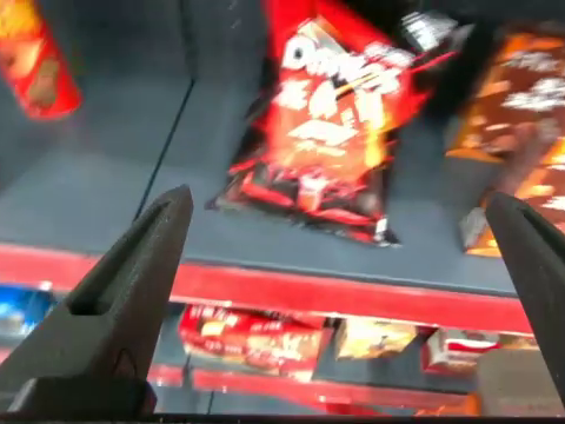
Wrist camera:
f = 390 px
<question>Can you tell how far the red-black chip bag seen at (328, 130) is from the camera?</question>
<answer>33.3 cm</answer>
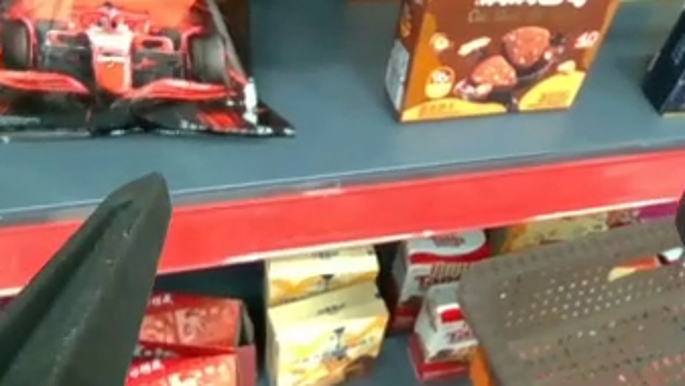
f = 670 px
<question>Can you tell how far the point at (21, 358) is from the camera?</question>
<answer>8.1 cm</answer>
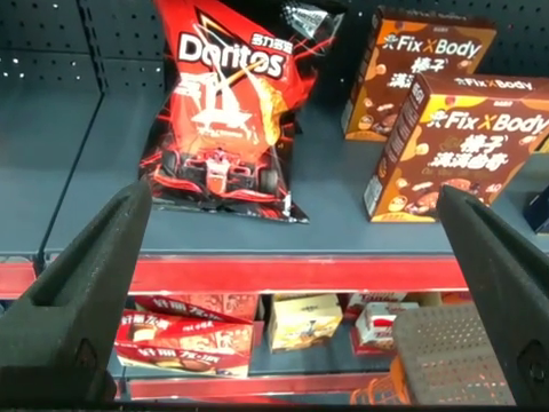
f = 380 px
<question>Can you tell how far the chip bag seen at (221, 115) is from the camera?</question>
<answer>35.3 cm</answer>
